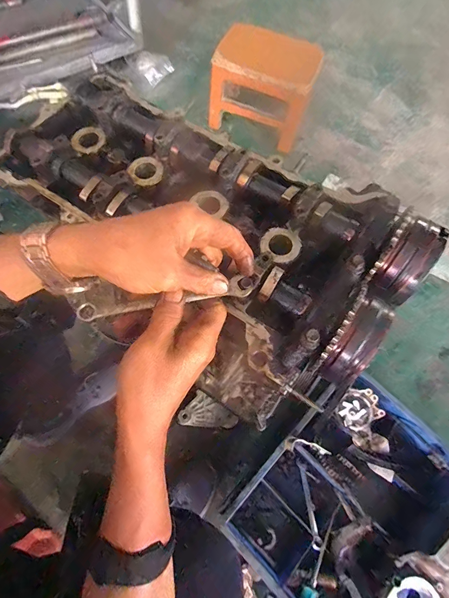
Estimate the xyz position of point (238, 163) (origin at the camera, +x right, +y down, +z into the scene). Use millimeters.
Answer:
(15, -142, 343)

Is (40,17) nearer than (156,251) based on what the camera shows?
No

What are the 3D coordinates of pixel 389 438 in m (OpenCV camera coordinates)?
(0.359, 0.303, 0.712)

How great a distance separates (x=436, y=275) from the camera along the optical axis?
0.98 m

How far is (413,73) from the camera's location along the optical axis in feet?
4.54

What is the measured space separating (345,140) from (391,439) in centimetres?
98.7

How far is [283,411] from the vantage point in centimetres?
74.4

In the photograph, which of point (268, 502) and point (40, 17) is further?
point (40, 17)

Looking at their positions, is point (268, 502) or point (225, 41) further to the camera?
point (225, 41)

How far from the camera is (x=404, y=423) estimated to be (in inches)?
28.33

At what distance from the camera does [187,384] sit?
0.26 metres

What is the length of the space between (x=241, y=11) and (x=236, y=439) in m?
1.70

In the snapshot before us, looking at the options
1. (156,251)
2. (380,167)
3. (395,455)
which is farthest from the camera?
(380,167)

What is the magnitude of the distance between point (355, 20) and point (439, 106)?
23.17 inches

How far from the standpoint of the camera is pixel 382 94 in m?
1.30

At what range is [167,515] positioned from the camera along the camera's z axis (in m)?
0.27

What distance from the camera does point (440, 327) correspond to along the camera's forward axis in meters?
0.91

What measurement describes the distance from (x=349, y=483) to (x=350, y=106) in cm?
126.0

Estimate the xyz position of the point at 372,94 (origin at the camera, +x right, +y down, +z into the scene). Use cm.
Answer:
(58.5, -80.5, 129.4)

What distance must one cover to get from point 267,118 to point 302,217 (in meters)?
0.89

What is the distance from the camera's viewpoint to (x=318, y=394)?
726mm

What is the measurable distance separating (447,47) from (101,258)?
196.1 cm

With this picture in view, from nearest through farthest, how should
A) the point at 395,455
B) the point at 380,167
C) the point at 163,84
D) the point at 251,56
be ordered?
the point at 395,455, the point at 251,56, the point at 380,167, the point at 163,84
